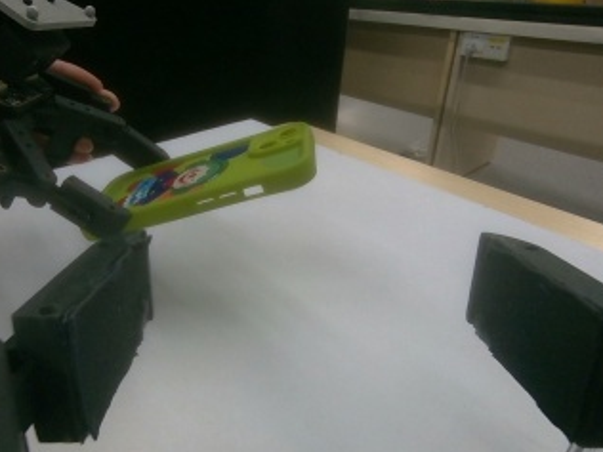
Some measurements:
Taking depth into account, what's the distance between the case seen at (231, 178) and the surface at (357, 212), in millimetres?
208 mm.
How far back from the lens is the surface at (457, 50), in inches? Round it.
64 in.
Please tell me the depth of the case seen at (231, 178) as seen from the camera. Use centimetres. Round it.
24 cm.
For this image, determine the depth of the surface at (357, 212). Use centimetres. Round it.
42 cm.
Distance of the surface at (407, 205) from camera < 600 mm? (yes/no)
Yes.
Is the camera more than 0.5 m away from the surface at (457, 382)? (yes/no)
No.
